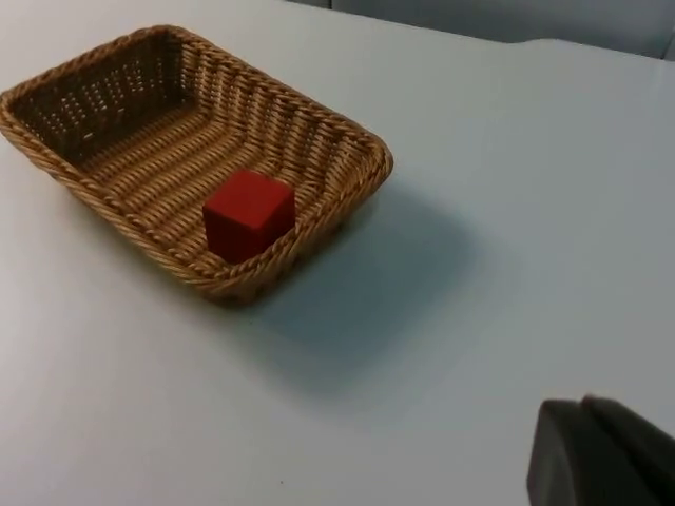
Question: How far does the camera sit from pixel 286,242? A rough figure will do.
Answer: 43 cm

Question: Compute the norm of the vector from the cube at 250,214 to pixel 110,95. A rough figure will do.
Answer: 22 cm

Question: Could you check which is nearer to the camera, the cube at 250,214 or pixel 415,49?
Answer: the cube at 250,214

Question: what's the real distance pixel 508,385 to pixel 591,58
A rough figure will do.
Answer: 45 cm

